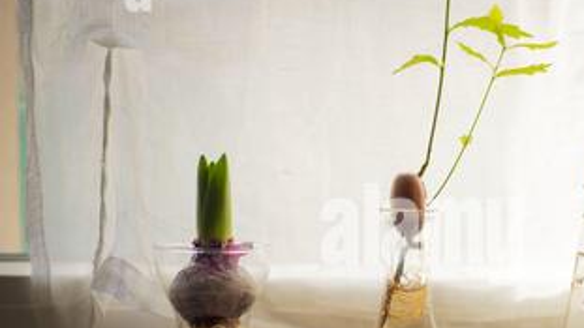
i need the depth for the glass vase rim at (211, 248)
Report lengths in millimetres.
It's about 789 millimetres away.
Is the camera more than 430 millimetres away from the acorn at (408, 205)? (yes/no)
Yes
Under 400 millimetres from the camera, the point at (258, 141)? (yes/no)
No
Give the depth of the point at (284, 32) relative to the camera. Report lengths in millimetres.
Maybe 866 millimetres.
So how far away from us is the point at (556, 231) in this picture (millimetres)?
The camera is 872 millimetres from the point at (556, 231).
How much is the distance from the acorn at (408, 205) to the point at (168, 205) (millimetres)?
Approximately 169 millimetres.
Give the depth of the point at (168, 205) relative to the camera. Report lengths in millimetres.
I'd say 874 millimetres.
